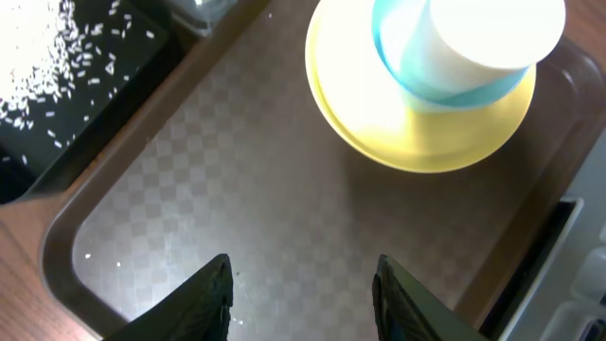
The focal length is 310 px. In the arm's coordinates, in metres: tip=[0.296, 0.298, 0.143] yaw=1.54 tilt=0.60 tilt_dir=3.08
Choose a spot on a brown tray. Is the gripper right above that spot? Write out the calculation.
Brown tray: pixel (459, 217)
Spot straight below the gripper: (295, 246)
Gap right in the image ≈ 0.133 m
Gap up in the image ≈ 0.024 m
Image right, in the arm's axes = (cos(yaw), sin(yaw)) = (cos(1.54), sin(1.54)) = (0.031, 1.000)
Image up, in the arm's axes = (-sin(yaw), cos(yaw)) = (-1.000, 0.031)
Move = gap right × image right + gap up × image up = 0.133 × (0.031, 1.000) + 0.024 × (-1.000, 0.031) = (-0.020, 0.134) m
Goal = tip + move = (0.296, 0.298) + (-0.020, 0.134) = (0.276, 0.432) m
Distance to move = √((-0.020)² + 0.134²) = 0.135 m
Lined up (within 0.02 m)? 0.135 ≥ 0.02, so no
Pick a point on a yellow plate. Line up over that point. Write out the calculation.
Yellow plate: pixel (419, 142)
Spot straight below the gripper: (295, 246)
Gap right in the image ≈ 0.099 m
Gap up in the image ≈ 0.084 m
Image right, in the arm's axes = (cos(yaw), sin(yaw)) = (cos(1.54), sin(1.54)) = (0.031, 1.000)
Image up, in the arm's axes = (-sin(yaw), cos(yaw)) = (-1.000, 0.031)
Move = gap right × image right + gap up × image up = 0.099 × (0.031, 1.000) + 0.084 × (-1.000, 0.031) = (-0.081, 0.102) m
Goal = tip + move = (0.296, 0.298) + (-0.081, 0.102) = (0.215, 0.400) m
Distance to move = √((-0.081)² + 0.102²) = 0.130 m
Lined up before moving (within 0.02 m)? 0.130 ≥ 0.02, so no
